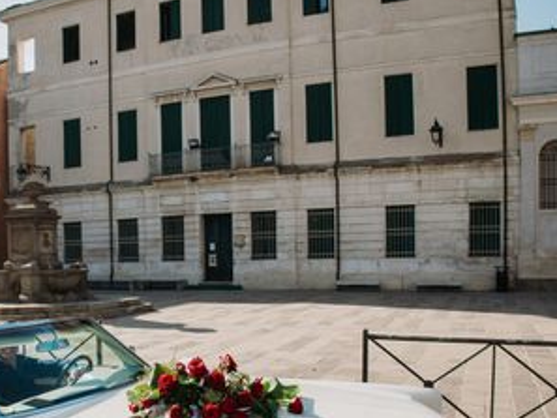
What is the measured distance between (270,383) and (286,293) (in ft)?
71.5

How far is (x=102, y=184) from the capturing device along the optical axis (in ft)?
99.5

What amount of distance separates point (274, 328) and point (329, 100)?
1458 centimetres

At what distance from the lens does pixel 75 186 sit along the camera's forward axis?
30.9 m

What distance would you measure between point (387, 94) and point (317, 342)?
16.1 m

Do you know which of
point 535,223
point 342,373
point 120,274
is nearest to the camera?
point 342,373

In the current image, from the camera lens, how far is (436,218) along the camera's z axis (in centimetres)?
2567

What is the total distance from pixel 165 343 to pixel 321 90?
1693cm

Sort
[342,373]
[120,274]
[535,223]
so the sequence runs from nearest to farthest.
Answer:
[342,373] → [535,223] → [120,274]

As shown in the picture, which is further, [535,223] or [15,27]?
[15,27]

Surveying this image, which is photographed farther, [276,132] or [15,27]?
[15,27]

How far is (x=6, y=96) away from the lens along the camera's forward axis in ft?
118

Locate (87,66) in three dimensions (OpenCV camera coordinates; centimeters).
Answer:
(-902, -666, 3181)

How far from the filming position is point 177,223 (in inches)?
1138

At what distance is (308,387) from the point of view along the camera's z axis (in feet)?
13.3

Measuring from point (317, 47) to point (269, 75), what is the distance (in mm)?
2140

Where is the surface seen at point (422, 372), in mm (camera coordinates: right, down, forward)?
(2015, 2314, 9648)

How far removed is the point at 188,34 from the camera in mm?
30187

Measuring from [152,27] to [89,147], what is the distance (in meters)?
6.02

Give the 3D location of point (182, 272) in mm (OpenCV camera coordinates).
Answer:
(-4086, 2707, 28369)

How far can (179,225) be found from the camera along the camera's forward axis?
28848mm

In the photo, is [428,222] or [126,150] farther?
[126,150]

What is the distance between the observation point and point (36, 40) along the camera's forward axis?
33.0 m
